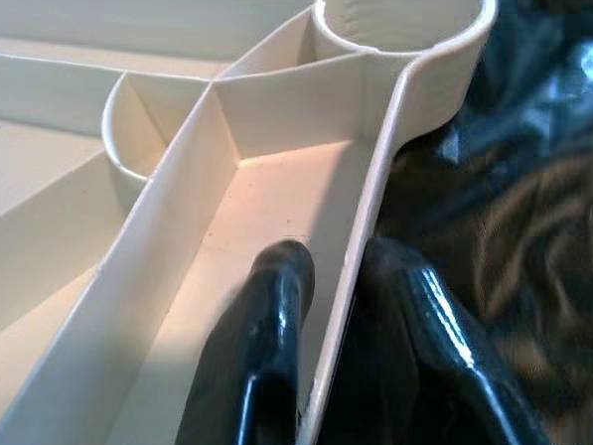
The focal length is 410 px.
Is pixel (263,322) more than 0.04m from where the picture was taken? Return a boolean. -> True
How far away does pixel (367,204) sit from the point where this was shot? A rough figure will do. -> Depth: 0.08m.
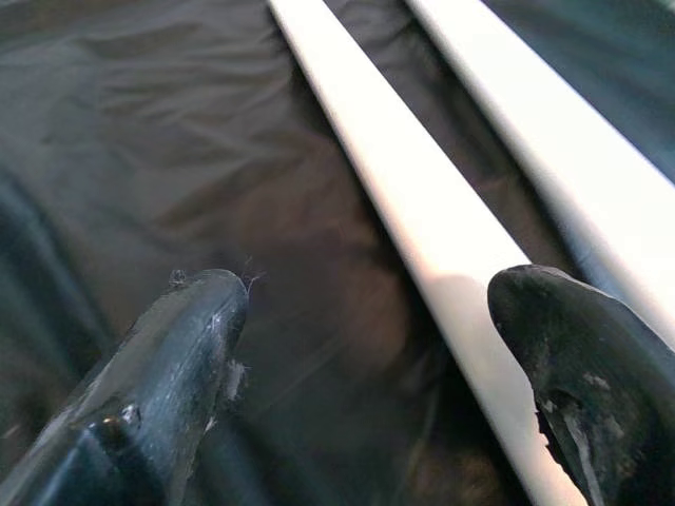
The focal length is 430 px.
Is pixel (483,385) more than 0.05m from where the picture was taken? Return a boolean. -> True
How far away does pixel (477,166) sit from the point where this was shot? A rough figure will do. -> Depth: 0.17m.
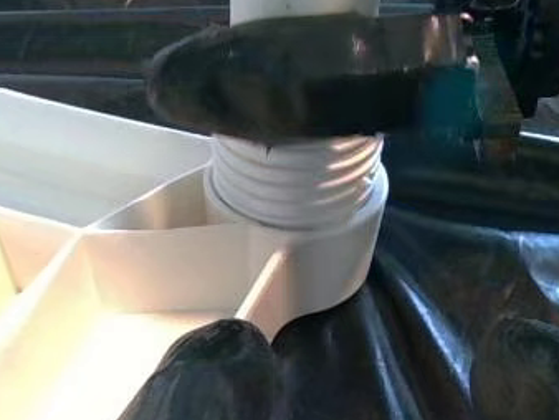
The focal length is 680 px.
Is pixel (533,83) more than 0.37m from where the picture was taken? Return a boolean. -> False
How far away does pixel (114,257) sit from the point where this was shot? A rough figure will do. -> Depth: 0.16m.
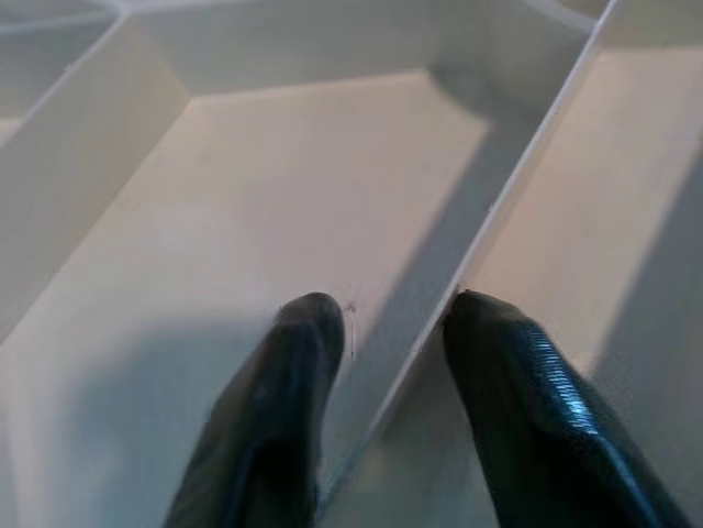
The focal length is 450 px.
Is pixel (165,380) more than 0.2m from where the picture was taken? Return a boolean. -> False
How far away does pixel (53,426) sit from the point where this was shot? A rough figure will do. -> Depth: 0.12m.
